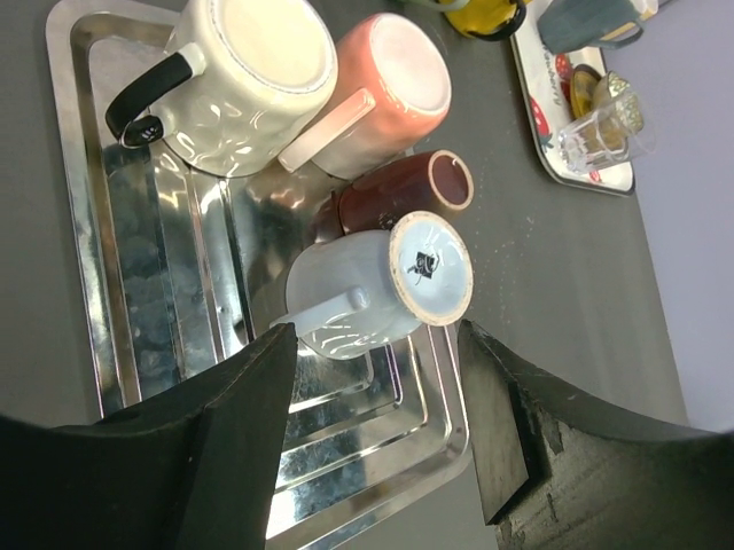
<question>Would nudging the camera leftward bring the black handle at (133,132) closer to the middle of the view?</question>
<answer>yes</answer>
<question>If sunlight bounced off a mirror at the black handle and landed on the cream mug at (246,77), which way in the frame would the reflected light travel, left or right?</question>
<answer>right</answer>
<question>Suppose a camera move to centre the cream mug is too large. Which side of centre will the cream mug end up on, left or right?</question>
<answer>right</answer>
